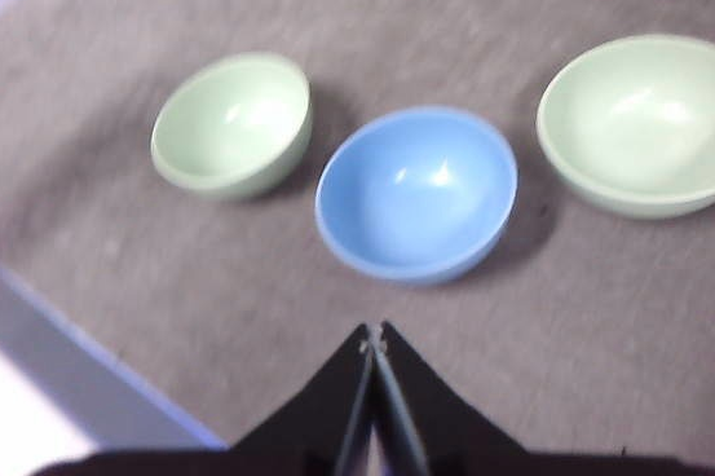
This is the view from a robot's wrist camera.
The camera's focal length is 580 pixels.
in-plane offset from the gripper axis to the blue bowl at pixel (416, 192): right 1.3 inches; down 2.5 inches
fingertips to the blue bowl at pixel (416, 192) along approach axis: 12.1 inches
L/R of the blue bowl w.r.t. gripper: right
